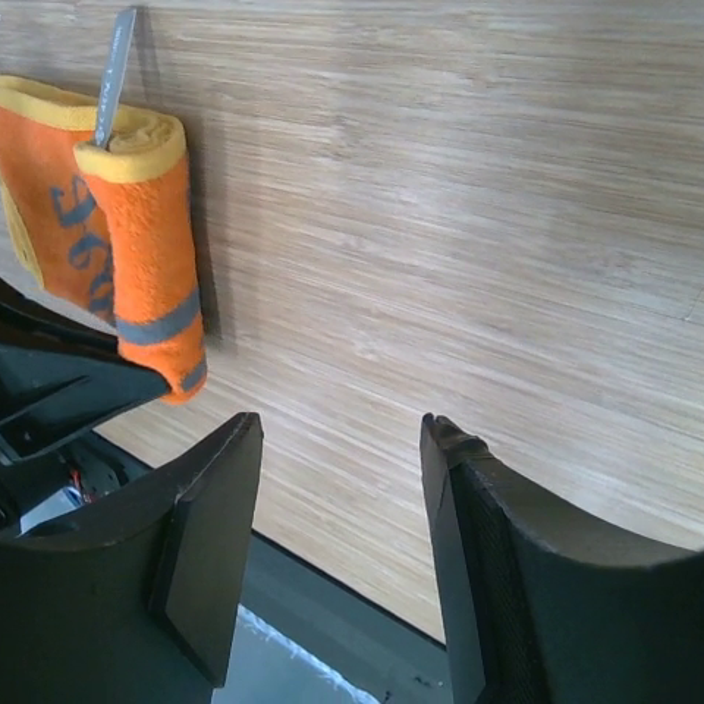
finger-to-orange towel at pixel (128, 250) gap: 145mm
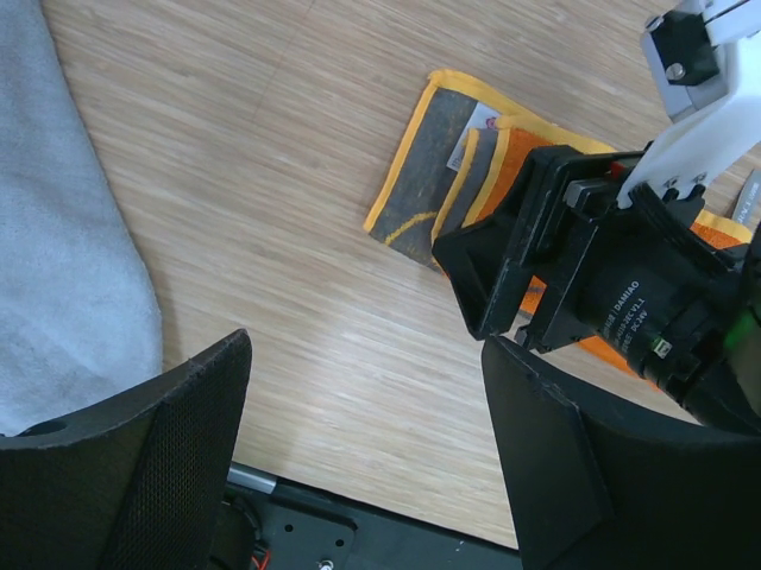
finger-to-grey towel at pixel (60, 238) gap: 233mm
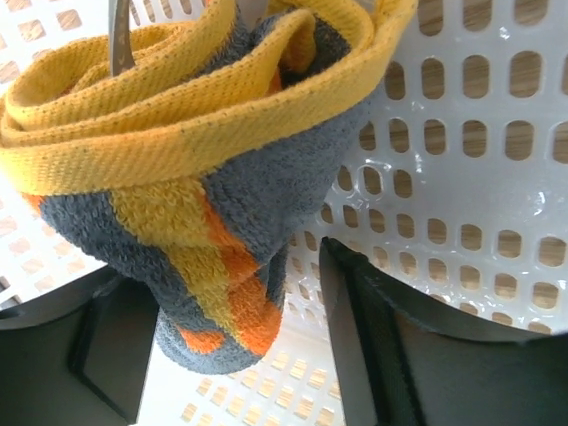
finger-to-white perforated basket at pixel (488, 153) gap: 86mm
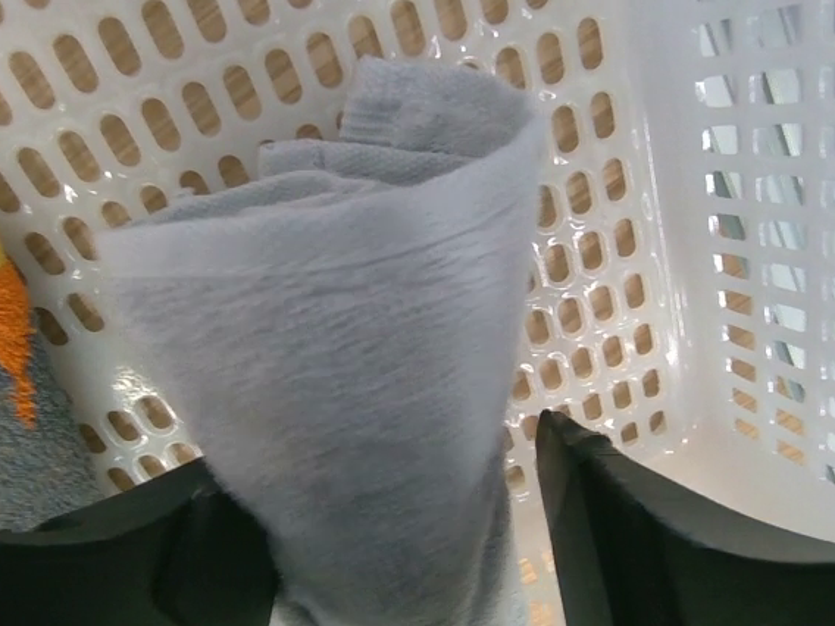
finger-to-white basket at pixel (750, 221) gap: 95mm
